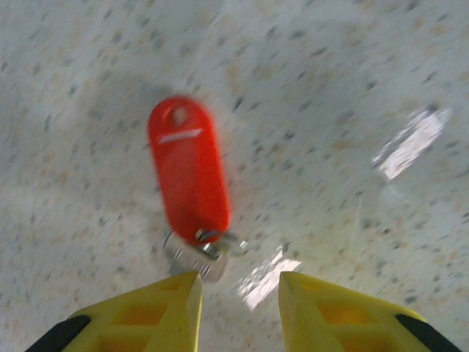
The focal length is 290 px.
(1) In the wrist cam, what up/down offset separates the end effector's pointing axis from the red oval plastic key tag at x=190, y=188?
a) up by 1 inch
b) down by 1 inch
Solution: a
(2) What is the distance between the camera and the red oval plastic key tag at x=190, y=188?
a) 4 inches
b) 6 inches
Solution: a
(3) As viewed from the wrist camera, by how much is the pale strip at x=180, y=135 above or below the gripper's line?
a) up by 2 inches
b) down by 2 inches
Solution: a
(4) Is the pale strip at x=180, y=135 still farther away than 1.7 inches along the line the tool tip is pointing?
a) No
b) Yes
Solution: a
